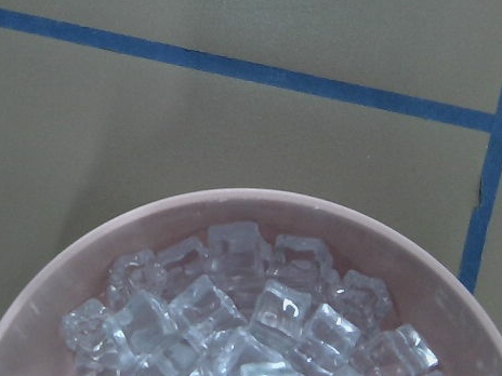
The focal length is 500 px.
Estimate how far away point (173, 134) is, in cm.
27.2
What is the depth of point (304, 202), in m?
0.171
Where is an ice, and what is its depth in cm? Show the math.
Pixel: (395, 356)
Endpoints: (362, 372), (424, 340)
Span in the image = sqrt((424 - 362)**2 + (372 - 340)**2) = 70 px
Actual span ~ 3.0 cm
Depth = focal length * actual span / span in the image = 500 * 3.0 / 70 = 21.4 cm
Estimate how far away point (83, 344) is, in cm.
22.0
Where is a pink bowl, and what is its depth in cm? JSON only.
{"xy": [23, 370], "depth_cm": 20.2}
